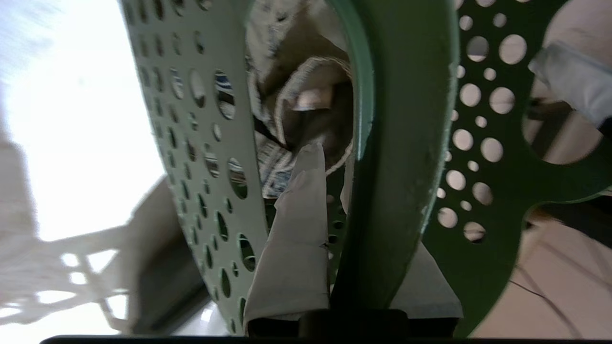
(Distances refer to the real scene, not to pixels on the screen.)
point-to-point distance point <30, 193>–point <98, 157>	4.1 inches
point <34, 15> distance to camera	14.3 inches
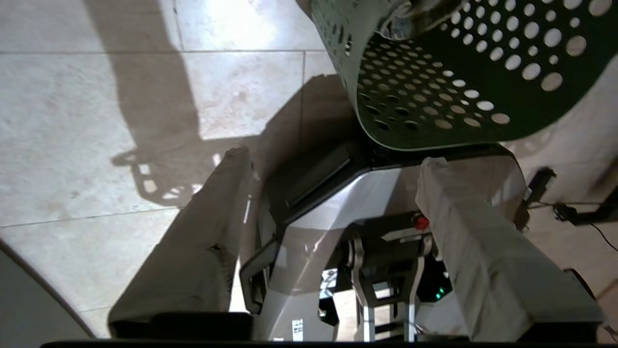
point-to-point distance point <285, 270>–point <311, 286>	2.1 inches
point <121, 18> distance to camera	18.6 inches
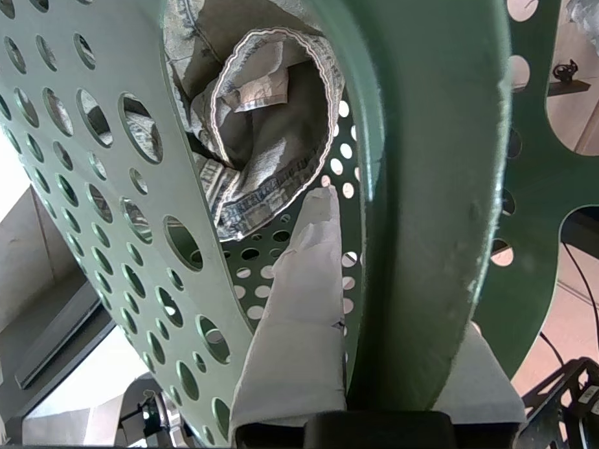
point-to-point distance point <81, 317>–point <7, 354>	6.4 inches
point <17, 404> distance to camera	15.2 inches
